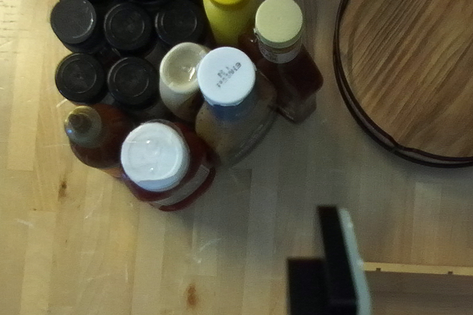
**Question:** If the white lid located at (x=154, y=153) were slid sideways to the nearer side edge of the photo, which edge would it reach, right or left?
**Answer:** left

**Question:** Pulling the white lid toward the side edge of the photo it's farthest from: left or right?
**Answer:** right

